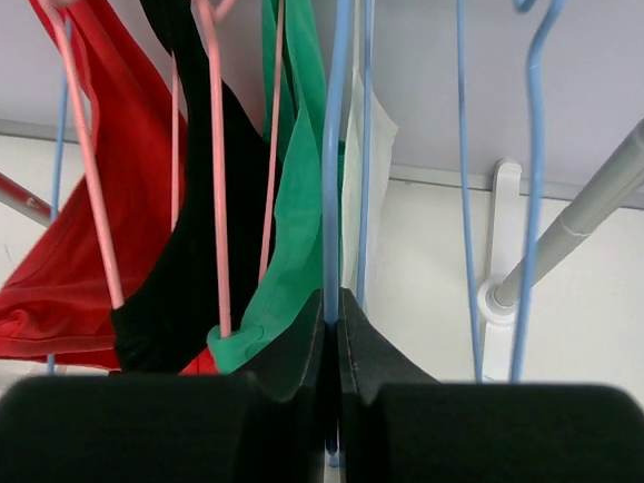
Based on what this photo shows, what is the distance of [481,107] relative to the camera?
1.550ft

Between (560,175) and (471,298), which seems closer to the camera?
(471,298)

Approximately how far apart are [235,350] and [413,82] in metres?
0.367

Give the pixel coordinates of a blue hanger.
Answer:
[332,144]

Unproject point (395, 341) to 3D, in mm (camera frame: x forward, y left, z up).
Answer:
(514, -88, -119)

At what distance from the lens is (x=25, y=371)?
538 mm

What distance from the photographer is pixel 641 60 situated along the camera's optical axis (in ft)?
1.239

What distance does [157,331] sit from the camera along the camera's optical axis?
0.685ft

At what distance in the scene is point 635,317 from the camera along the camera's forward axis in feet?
1.636

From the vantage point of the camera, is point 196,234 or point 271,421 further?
point 196,234

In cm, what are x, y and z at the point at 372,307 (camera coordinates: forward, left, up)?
(53.0, -6.2, -8.1)

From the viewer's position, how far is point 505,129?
499 millimetres

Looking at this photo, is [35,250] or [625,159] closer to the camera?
[625,159]

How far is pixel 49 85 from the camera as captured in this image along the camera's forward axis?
1.903 feet

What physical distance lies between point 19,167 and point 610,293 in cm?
82.8

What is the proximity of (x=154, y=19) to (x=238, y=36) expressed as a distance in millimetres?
157

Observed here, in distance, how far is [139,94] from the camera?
0.375 metres

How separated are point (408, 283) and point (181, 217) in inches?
13.44
